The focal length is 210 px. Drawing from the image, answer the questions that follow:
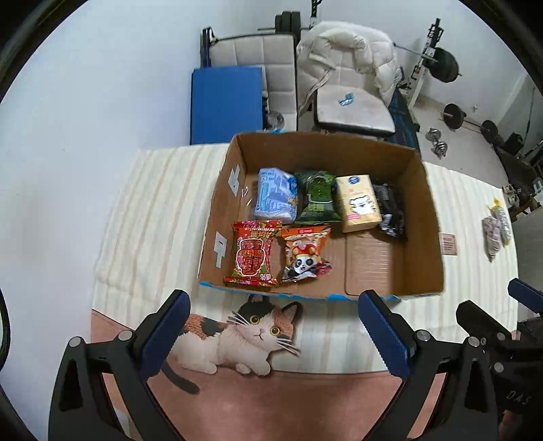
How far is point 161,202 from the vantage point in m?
0.421

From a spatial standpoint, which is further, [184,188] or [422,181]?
[184,188]

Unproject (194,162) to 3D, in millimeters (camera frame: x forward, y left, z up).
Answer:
(452, 190, 161)

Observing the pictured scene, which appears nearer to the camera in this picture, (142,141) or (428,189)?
(428,189)

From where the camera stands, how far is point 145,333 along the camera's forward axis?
0.066 meters

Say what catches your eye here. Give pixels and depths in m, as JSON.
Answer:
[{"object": "tissue pack", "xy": [358, 203], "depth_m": 0.323}, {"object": "red packet", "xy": [253, 256], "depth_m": 0.318}, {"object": "cardboard box", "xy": [428, 217], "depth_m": 0.266}]

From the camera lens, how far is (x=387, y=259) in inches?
13.05

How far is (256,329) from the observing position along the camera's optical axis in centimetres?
31.7

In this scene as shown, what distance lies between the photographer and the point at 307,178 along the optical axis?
0.363 m

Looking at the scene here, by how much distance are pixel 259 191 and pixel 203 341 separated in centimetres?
28.2

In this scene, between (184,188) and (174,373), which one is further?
(184,188)

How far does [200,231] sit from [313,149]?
0.861 ft

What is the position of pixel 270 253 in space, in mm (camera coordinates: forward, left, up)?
(353, 5, -42)

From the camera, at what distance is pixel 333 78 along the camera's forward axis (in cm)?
94.2

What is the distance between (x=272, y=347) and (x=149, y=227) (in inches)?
13.89

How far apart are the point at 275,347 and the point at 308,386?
0.311 ft

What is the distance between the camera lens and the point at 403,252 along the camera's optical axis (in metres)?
0.332

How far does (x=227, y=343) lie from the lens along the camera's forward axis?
1.018 ft
